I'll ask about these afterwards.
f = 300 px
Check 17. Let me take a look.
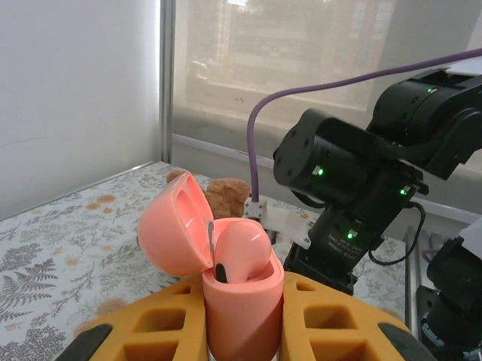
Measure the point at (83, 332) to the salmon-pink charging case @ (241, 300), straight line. ~3.6 cm
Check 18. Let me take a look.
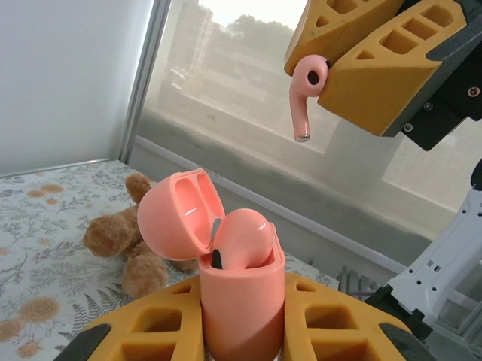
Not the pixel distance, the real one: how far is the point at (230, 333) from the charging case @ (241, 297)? ~1.0 cm
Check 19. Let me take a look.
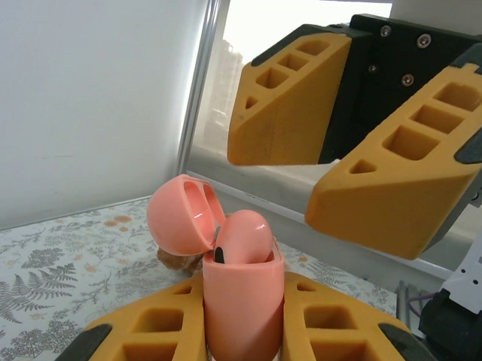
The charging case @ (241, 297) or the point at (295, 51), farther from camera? the point at (295, 51)
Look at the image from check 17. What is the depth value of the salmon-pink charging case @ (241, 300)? ~6.8 cm
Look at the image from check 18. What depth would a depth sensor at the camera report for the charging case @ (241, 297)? ~6.4 cm
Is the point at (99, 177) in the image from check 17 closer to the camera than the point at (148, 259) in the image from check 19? no
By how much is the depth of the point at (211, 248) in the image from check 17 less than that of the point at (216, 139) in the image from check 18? 80.6 cm
